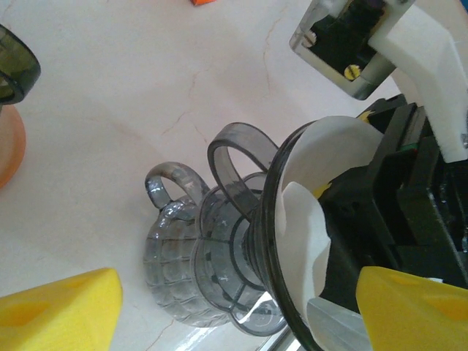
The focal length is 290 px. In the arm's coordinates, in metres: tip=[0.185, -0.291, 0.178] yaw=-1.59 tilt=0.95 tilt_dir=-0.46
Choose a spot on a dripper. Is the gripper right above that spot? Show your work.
Dripper: at (272, 192)
Spot straight below the gripper: (133, 286)
Offset right in the image ≈ 0.008 m
Offset up in the image ≈ 0.029 m
Image right, in the arm's axes = (cos(yaw), sin(yaw)) = (cos(-1.59), sin(-1.59)) = (-0.019, -1.000)
Image up, in the arm's axes = (-sin(yaw), cos(yaw)) = (1.000, -0.019)
Move = offset right × image right + offset up × image up = 0.008 × (-0.019, -1.000) + 0.029 × (1.000, -0.019) = (0.029, -0.009) m
New position = tip + move = (0.185, -0.291) + (0.029, -0.009) = (0.214, -0.300) m
Distance to move = √(0.029² + (-0.009)²) = 0.030 m
Lined up (within 0.02 m)? 0.030 ≥ 0.02, so no
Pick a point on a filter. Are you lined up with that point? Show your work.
Filter: at (306, 219)
Spot straight below the gripper: (133, 286)
Offset right in the image ≈ 0.020 m
Offset up in the image ≈ 0.019 m
Image right, in the arm's axes = (cos(yaw), sin(yaw)) = (cos(-1.59), sin(-1.59)) = (-0.019, -1.000)
Image up, in the arm's axes = (-sin(yaw), cos(yaw)) = (1.000, -0.019)
Move = offset right × image right + offset up × image up = 0.020 × (-0.019, -1.000) + 0.019 × (1.000, -0.019) = (0.019, -0.020) m
New position = tip + move = (0.185, -0.291) + (0.019, -0.020) = (0.204, -0.311) m
Distance to move = √(0.019² + (-0.020)²) = 0.028 m
Lined up (within 0.02 m)? 0.028 ≥ 0.02, so no
